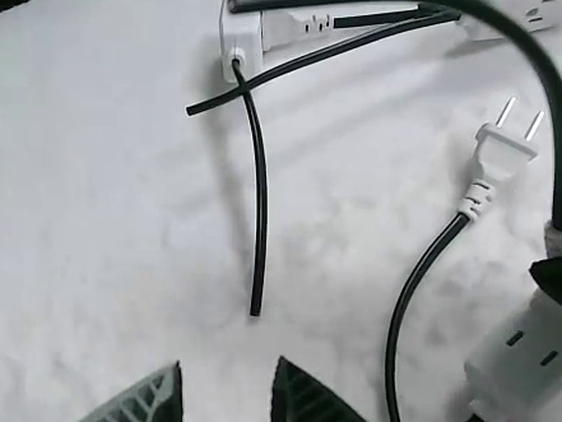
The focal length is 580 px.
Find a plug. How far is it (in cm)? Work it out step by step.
Location: (504, 152)
Edges: (475, 138), (516, 175)
Apparent span = √((516 - 475)² + (175 - 138)²) = 55 px
Physical span ≈ 2.1 cm
Distance = focal length · physical span / apparent span = 580 · 2.1 / 55 = 22.1 cm
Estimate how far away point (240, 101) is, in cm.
25.9
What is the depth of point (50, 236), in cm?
25.4
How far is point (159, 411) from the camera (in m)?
0.116
